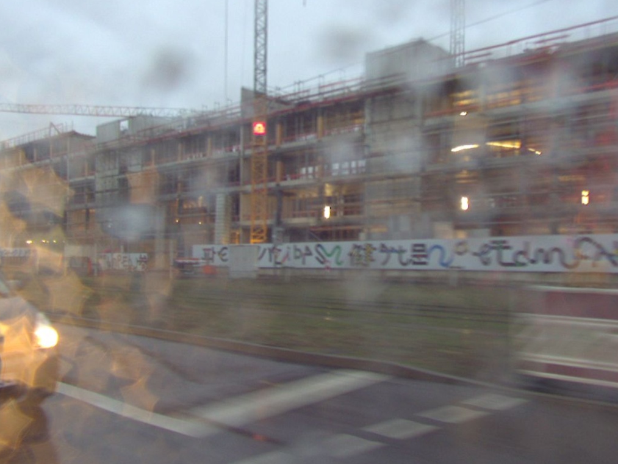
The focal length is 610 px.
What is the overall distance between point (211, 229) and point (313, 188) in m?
16.4

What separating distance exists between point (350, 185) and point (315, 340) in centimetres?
4751

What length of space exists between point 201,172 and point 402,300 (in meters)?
55.5

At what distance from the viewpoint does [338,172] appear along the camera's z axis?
54.6 metres

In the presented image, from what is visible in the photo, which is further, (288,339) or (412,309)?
(412,309)

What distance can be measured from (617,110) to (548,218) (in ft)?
30.1

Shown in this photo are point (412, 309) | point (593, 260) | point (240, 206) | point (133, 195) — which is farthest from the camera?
point (133, 195)

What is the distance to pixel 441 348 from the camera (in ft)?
28.2

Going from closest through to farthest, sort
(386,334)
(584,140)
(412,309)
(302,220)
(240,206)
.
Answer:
(386,334) → (412,309) → (584,140) → (302,220) → (240,206)

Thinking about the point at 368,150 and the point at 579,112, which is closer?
the point at 579,112

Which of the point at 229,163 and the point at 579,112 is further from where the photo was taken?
the point at 229,163

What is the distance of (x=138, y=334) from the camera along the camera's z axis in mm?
10603

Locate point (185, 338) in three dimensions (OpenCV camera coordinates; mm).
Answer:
(-2025, 1682, 9796)

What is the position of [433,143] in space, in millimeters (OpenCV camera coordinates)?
(10720, -7376, 53286)

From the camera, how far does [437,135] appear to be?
173 feet

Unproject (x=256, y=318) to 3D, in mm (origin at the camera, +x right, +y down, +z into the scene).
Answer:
(-1169, 1856, 13347)

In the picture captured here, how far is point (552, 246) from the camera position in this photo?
35136mm

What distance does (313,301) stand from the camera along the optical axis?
67.9 feet

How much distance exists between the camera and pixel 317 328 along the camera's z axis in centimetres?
1090

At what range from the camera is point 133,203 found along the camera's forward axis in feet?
257

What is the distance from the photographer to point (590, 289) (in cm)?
623

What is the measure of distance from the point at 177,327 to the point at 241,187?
2164 inches

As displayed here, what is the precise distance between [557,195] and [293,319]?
36445mm
